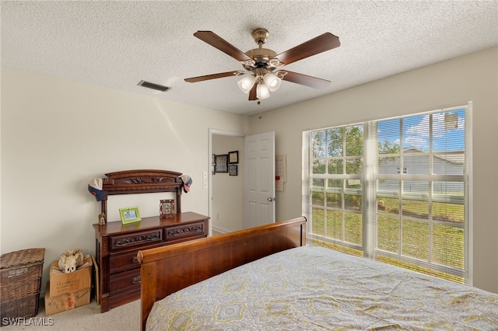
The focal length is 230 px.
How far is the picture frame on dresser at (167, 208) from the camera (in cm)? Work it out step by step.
Endpoints: (167, 199), (167, 218)
Physical span ≈ 27.2 cm
Span in pixels = 218 − 199 = 19 px
Depth = focal length × physical span ÷ span in pixels = 230 × 27.2 ÷ 19 = 329.3 cm
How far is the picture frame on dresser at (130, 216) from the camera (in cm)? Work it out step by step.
Endpoints: (120, 216), (139, 213)
Physical span ≈ 24.9 cm
Span in pixels = √((139 − 120)² + (216 − 213)²) = 19 px
Depth = focal length × physical span ÷ span in pixels = 230 × 24.9 ÷ 19 = 301.4 cm
